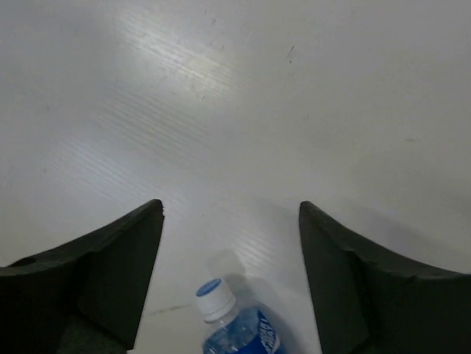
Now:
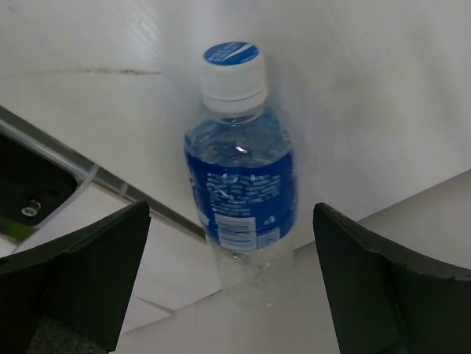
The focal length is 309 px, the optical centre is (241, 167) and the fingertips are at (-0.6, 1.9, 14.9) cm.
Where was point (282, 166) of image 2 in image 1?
[253, 347]
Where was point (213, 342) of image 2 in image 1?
out of view
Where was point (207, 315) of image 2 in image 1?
out of view
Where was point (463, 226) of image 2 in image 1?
out of view
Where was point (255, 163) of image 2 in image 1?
[233, 349]
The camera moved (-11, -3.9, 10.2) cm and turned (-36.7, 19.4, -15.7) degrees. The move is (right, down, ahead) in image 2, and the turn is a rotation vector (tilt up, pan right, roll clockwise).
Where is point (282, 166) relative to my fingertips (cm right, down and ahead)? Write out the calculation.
In image 1: (253, 347)
Lens distortion: small
With the camera's turn undone = (253, 347) rotated by (36.7, -19.4, 15.7) degrees = (129, 119)
Disparity in x = 129 - 282 = -153 px
Pixels from centre = 129 - 241 = -112 px
Depth = (focal length * move right - pixels from centre * move ahead) / disparity = (309 * (-11) - (-112) * 10.2) / (-153) = (-3399 - (-1142.4)) / (-153) = -2256.6 / (-153) = 14.7 cm
Right of the camera = (x - centre x) * depth / focal length = (282 - 241) * 14.7 / 309 = 2.0 cm
Down from the camera = (y - centre y) * depth / focal length = (166 - 167) * 14.7 / 309 = 0.0 cm
Offset = (right, down, depth) - fingertips = (2.0, 0.0, 14.7) - (-0.6, 1.9, 14.9) = (2.6, -1.9, -0.2) cm
Would closing now pinch that exact spot? maybe
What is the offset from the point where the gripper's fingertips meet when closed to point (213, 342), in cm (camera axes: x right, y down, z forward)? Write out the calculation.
In image 1: out of view, so can't triangulate
Depth: about 33.1 cm
Right of the camera: about -3.0 cm
Down from the camera: about 18.9 cm
Offset = (right, down, depth) - fingertips = (-3.0, 18.9, 33.1) - (-0.6, 1.9, 14.9) = (-2.4, 17.0, 18.2) cm
Would closing now pinch that exact spot? no
